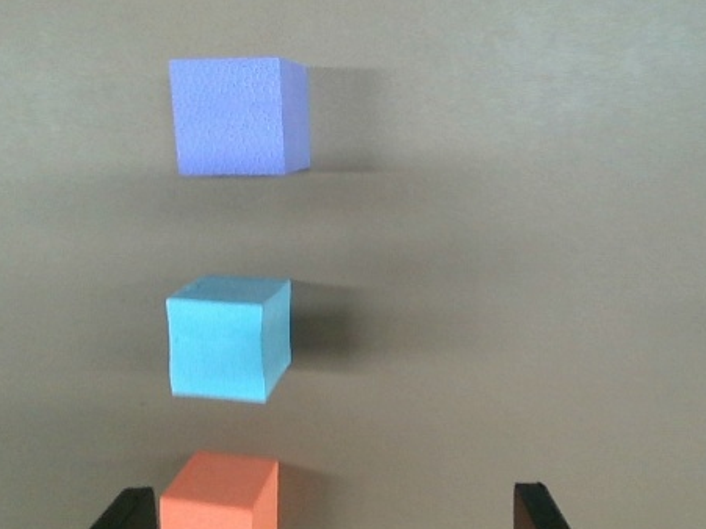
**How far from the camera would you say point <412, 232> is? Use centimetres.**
about 38.3 centimetres

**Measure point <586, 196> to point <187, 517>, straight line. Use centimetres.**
about 32.3 centimetres

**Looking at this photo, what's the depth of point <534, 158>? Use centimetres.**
about 36.0 centimetres

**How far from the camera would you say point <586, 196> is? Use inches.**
about 14.2 inches

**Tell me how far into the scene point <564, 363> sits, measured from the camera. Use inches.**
about 15.3 inches

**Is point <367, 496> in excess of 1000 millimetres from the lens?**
no

